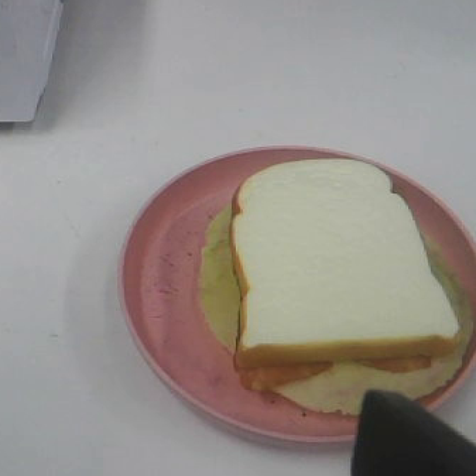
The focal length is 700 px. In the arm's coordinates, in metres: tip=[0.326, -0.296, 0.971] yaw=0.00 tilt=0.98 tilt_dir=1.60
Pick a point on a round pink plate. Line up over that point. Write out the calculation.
Round pink plate: at (163, 290)
Spot straight below the gripper: below the picture
Error right in the picture ≈ 0.004 m
Error up in the picture ≈ 0.188 m
Picture right, in the arm's axes = (cos(yaw), sin(yaw)) = (cos(0.00), sin(0.00)) = (1.000, 0.000)
Picture up, in the arm's axes = (-sin(yaw), cos(yaw)) = (0.000, 1.000)
Move = error right × picture right + error up × picture up = 0.004 × (1.000, 0.000) + 0.188 × (0.000, 1.000) = (0.004, 0.188) m
New position = tip + move = (0.326, -0.296) + (0.004, 0.188) = (0.330, -0.108) m
Distance to move = √(0.004² + 0.188²) = 0.188 m
Already lined up (within 0.02 m)? 0.188 ≥ 0.02, so no
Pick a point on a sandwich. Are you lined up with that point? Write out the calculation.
Sandwich: at (332, 260)
Spot straight below the gripper: below the picture
Error right in the picture ≈ 0.095 m
Error up in the picture ≈ 0.173 m
Picture right, in the arm's axes = (cos(yaw), sin(yaw)) = (cos(0.00), sin(0.00)) = (1.000, 0.000)
Picture up, in the arm's axes = (-sin(yaw), cos(yaw)) = (0.000, 1.000)
Move = error right × picture right + error up × picture up = 0.095 × (1.000, 0.000) + 0.173 × (0.000, 1.000) = (0.095, 0.173) m
New position = tip + move = (0.326, -0.296) + (0.095, 0.173) = (0.421, -0.123) m
Distance to move = √(0.095² + 0.173²) = 0.197 m
Lined up (within 0.02 m)? 0.197 ≥ 0.02, so no
